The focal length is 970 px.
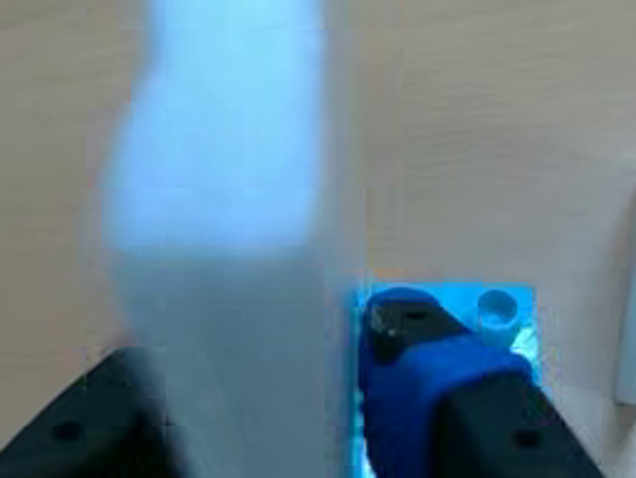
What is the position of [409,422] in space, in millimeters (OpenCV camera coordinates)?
(10, 20, 105)

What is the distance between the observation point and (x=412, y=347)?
11.0cm

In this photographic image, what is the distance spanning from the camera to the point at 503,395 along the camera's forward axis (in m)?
0.098

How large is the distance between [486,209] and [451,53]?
0.169ft

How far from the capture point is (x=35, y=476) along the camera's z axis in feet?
0.283

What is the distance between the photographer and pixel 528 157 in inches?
8.99

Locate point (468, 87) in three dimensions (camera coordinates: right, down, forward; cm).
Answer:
(3.8, -3.8, 24.5)

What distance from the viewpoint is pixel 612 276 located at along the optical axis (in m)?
0.206

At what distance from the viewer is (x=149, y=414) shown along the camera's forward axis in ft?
0.327

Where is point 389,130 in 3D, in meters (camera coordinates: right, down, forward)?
(0.018, -0.027, 0.240)

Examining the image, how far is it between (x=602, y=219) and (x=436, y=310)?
0.346ft

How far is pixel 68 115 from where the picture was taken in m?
0.261

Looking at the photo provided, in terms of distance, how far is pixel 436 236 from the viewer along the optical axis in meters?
0.220

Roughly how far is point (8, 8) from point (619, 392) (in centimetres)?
20.4

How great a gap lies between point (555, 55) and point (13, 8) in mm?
154

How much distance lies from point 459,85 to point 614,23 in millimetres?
45

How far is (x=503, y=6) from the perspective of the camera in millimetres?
260
